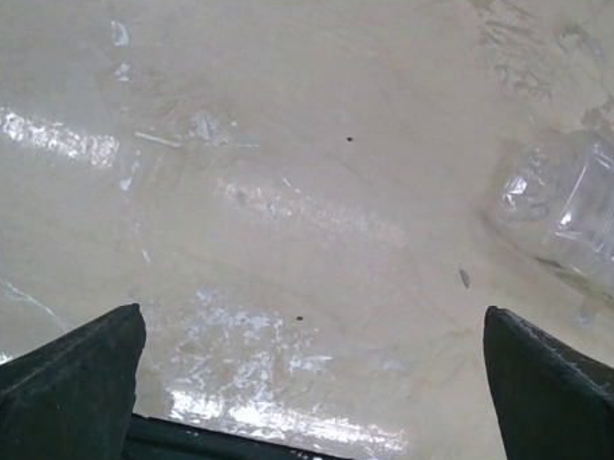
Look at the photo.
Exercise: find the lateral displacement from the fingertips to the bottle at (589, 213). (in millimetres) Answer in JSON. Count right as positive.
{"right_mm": 162}

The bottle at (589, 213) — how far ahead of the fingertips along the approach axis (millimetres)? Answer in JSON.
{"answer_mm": 164}

